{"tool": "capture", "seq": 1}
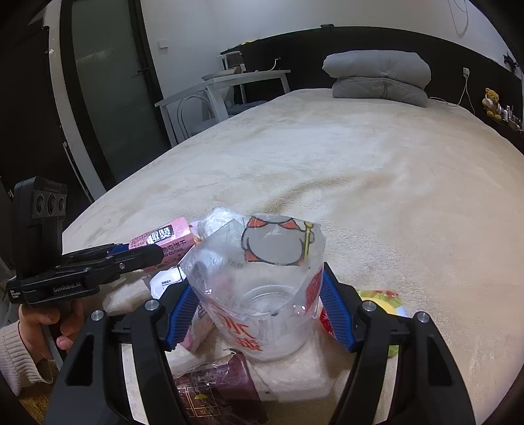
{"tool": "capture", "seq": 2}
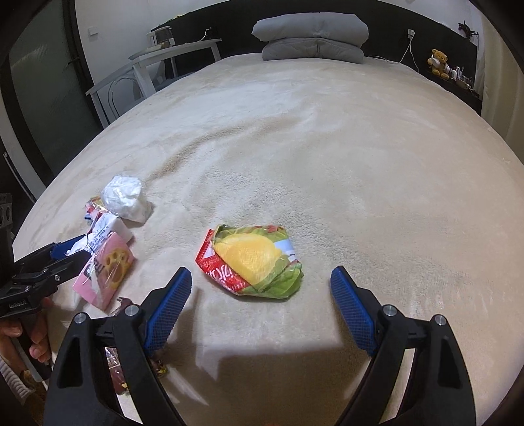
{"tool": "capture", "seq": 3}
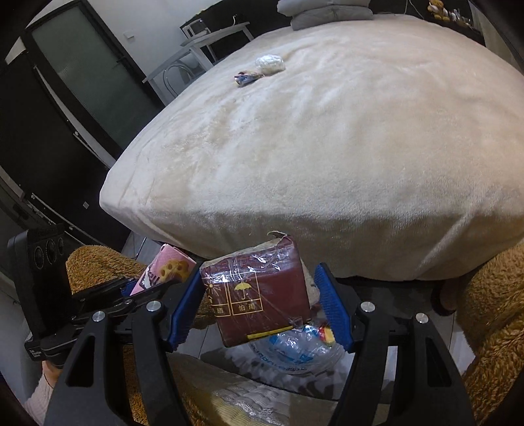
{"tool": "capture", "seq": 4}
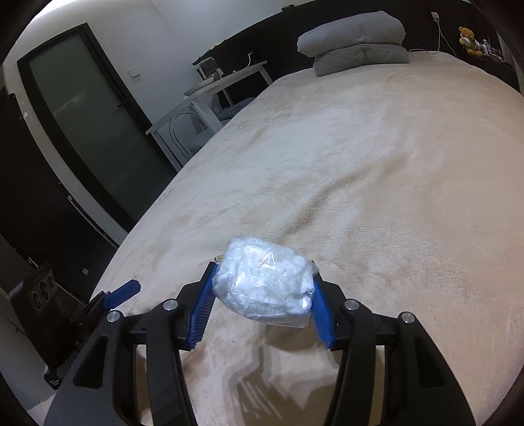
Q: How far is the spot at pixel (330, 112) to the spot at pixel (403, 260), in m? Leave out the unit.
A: 0.435
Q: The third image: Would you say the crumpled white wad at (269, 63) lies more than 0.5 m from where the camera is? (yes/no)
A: No.
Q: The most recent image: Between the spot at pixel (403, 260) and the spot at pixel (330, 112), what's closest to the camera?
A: spot at pixel (403, 260)
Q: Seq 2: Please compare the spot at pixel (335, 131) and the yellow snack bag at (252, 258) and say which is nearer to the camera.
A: yellow snack bag at (252, 258)
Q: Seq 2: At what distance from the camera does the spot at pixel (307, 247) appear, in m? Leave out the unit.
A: 0.136
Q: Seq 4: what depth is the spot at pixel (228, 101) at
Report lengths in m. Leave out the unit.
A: 1.773
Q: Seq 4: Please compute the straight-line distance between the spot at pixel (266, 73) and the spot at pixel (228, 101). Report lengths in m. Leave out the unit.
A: 0.511
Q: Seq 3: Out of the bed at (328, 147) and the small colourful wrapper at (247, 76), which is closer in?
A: bed
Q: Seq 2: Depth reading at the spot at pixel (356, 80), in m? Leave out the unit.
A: 0.432
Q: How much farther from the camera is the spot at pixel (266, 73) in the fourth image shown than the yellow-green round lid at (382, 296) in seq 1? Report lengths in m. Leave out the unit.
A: 1.334
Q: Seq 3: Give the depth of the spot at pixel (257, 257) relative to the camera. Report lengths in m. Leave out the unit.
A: 0.107
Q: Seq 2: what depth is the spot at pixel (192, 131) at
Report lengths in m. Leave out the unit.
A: 0.266
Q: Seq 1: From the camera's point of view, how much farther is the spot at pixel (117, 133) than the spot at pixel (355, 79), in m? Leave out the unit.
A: 0.156
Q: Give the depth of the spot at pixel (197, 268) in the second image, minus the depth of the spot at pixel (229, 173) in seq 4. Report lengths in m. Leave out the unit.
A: -0.300
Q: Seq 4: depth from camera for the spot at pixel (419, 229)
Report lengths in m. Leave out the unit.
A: 0.153
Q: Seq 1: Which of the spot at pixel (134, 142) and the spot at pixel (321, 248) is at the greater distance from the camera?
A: spot at pixel (134, 142)
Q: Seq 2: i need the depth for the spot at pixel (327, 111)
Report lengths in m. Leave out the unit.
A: 0.267
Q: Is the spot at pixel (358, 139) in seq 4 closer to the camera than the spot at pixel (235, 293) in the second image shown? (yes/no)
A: No.
